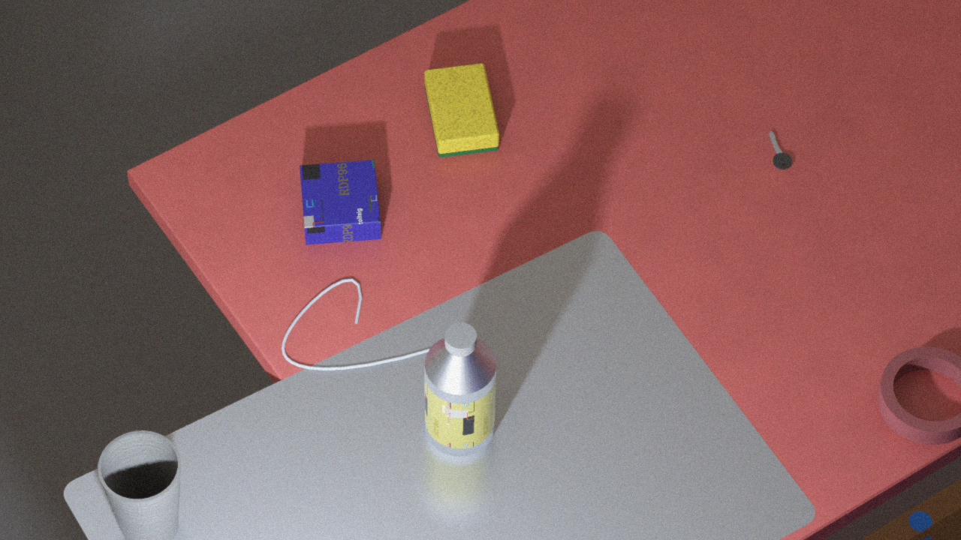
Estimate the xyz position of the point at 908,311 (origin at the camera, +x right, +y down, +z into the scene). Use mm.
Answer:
(438, 43, 2786)

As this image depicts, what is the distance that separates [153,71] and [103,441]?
2.140 feet

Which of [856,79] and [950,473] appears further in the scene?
[950,473]

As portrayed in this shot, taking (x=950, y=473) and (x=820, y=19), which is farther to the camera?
(x=950, y=473)

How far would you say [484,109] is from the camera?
9.495 feet

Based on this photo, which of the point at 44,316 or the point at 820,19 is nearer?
the point at 820,19

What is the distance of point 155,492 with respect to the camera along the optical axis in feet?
8.621

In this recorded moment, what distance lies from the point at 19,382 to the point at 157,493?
47.27 inches

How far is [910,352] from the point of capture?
2728 millimetres

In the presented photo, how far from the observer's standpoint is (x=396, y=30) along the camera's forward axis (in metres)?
4.154

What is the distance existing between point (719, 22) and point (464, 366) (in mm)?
628

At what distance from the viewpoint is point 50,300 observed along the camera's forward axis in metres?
3.861

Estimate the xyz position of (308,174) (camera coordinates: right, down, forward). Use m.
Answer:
(-0.180, -0.100, 2.838)

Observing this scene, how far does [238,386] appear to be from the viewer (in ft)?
12.409

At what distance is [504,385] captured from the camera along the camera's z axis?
2728 mm

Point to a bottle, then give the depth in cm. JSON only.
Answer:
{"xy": [460, 392], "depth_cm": 258.6}

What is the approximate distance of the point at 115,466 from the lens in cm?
257.4

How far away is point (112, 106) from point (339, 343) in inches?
55.39
